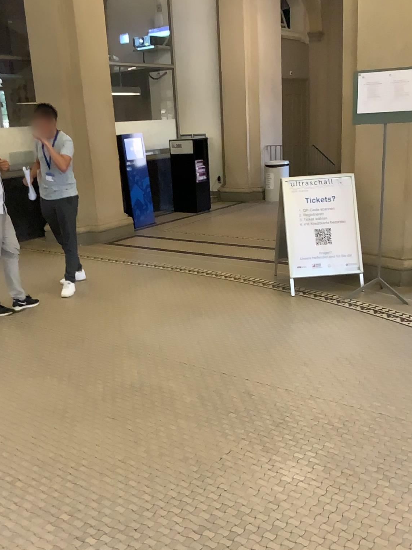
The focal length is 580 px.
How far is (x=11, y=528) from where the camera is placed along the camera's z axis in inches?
89.2

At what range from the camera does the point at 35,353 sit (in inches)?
159

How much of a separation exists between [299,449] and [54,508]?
114 cm

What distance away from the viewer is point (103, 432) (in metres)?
2.95

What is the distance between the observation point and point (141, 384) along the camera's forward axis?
3.50 m

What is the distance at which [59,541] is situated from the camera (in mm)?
2178

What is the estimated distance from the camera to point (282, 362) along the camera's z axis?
3739 mm

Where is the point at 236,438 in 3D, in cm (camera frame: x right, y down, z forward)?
(15, 81, 286)

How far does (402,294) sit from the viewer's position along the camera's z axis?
4916mm

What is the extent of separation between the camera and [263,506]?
2.33 m

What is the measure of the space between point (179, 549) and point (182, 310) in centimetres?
281

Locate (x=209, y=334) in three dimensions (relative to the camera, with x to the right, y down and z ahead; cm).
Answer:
(2, 44, 426)

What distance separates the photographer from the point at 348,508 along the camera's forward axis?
230 cm

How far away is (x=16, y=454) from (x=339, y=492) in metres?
1.53

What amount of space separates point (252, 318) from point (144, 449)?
6.48 ft

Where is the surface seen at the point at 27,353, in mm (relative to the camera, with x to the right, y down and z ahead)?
(-1261, 557, 4041)
